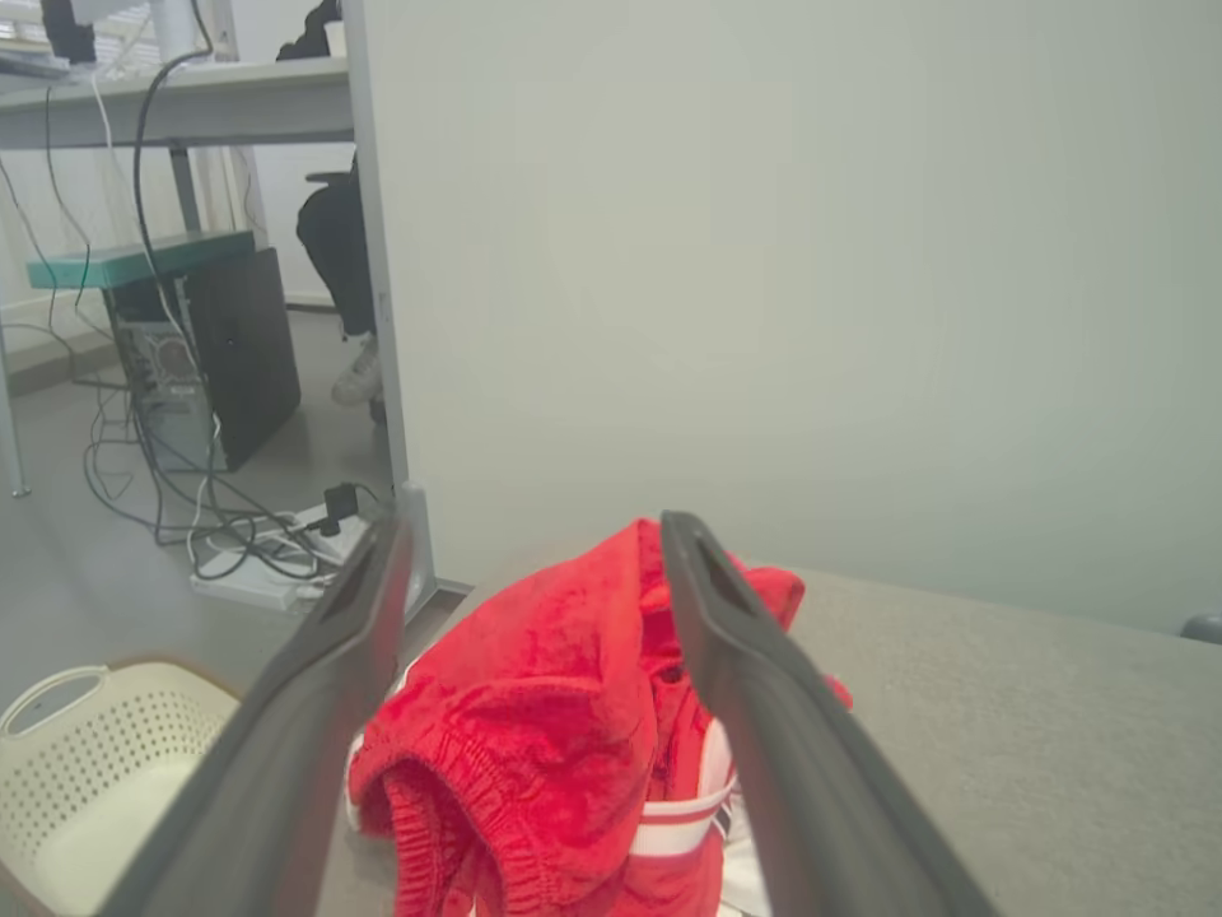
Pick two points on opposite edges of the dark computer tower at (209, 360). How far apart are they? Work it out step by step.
Physical span ≈ 46.0 cm
Opposite edges: (189, 271), (235, 468)
Span in the image = √((235 - 189)² + (468 - 271)²) = 202 px
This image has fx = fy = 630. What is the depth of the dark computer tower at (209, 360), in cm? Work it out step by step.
Depth = focal length × physical span / span in the image = 630 × 46.0 / 202 = 143.5 cm
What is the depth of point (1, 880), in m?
0.474
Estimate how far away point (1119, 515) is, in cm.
61.4
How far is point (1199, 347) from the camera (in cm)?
53.5
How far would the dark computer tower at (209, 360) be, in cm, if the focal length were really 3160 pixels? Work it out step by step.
Depth = focal length × physical span / span in the image = 3160 × 46.0 / 202 = 719.6 cm
